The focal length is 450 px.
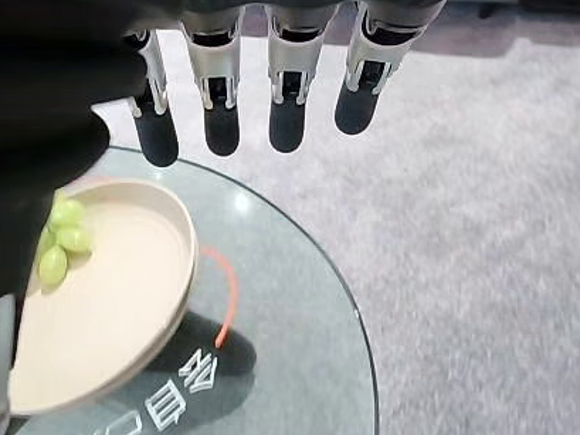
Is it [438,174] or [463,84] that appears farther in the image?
[463,84]

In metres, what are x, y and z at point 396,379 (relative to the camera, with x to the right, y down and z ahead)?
(0.147, 0.227, 0.637)

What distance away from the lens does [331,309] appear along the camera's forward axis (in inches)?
11.67

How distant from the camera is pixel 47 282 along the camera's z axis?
0.311 meters

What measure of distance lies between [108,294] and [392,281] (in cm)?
52.0

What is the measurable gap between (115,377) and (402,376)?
1.584 ft

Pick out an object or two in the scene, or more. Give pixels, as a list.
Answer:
- plate (104, 305)

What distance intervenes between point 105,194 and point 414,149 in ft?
2.210

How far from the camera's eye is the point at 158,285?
0.297 m

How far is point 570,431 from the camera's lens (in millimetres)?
584

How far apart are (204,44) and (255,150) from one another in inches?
32.19

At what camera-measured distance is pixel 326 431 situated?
0.254 meters

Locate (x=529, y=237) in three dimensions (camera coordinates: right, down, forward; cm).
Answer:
(37.6, 3.3, 75.7)

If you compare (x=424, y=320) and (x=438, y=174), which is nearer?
(x=424, y=320)

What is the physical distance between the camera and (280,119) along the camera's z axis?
0.597 ft

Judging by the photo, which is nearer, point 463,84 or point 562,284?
point 562,284

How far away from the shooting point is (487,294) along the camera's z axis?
0.703 meters

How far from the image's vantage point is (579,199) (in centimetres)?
79.3
